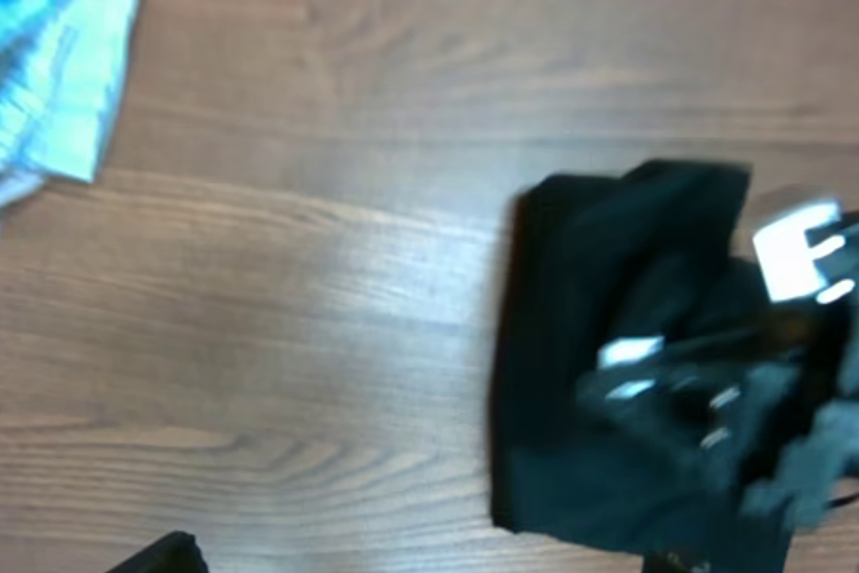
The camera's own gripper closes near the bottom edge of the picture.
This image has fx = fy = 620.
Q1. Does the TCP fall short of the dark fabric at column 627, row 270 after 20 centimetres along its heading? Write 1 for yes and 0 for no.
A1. 1

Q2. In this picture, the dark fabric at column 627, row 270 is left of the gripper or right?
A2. Right for the dark fabric at column 627, row 270.

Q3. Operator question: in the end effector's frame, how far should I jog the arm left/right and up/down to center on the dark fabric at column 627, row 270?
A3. It's 13.8 centimetres right and 6.8 centimetres down in the gripper's frame.

